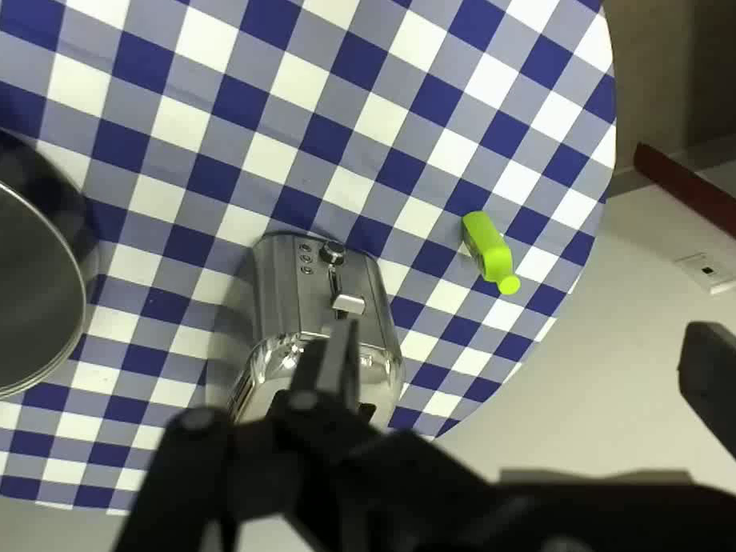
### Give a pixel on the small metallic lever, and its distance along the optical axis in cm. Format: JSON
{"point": [349, 303], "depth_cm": 53.3}

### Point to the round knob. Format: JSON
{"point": [331, 252]}

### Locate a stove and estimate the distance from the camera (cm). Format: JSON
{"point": null, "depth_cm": null}

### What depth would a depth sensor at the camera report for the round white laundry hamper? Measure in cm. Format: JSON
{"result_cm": null}

